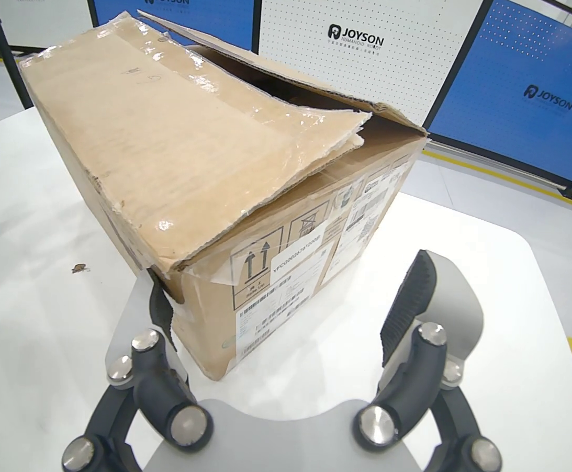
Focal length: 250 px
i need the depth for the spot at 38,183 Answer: 1.2 ft.
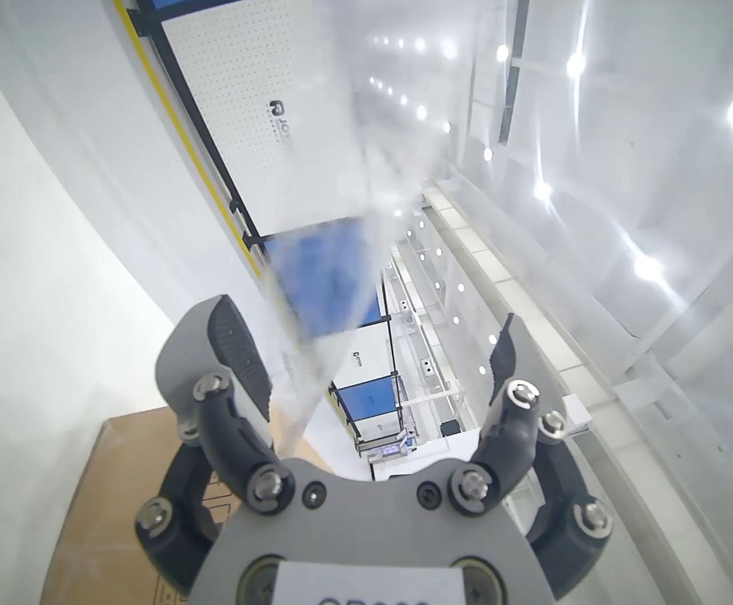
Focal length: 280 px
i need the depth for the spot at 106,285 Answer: 1.0 ft.
